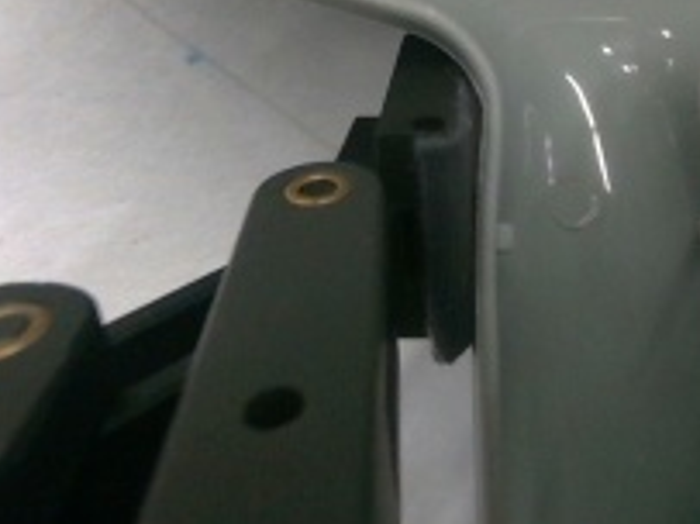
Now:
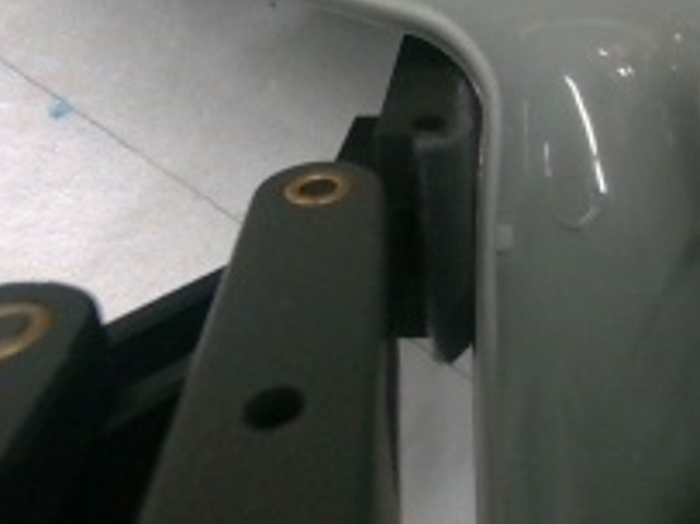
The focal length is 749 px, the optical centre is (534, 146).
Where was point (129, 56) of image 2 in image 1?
[249, 16]
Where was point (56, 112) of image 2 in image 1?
[191, 59]
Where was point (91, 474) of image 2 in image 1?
on the gripper
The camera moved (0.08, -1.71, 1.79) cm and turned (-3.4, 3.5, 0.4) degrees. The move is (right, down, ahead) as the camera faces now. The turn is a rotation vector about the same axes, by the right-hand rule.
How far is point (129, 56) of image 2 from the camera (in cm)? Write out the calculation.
Match in image 1: (249, 16)
Lens distortion: small
With the camera's turn undone = (249, 16) rotated by (3.4, -3.5, -0.4) degrees = (190, -32)
Shift in y = -32 - 56 = -88 px
Pixels from centre = -32 - 146 = -178 px
Depth = (focal length * move down - pixels from centre * move ahead) / shift = (749 * (-1.71) - (-178) * 1.79) / (-88) = (-1280.79 - (-318.62)) / (-88) = -962.17 / (-88) = 10.9 cm
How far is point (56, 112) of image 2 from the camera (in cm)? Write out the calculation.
Match in image 1: (191, 59)
Lens distortion: small
With the camera's turn undone = (191, 59) rotated by (3.4, -3.5, -0.4) degrees = (130, 13)
Shift in y = 13 - 112 = -99 px
Pixels from centre = 13 - 146 = -133 px
Depth = (focal length * move down - pixels from centre * move ahead) / shift = (749 * (-1.71) - (-133) * 1.79) / (-99) = (-1280.79 - (-238.07)) / (-99) = -1042.72 / (-99) = 10.5 cm
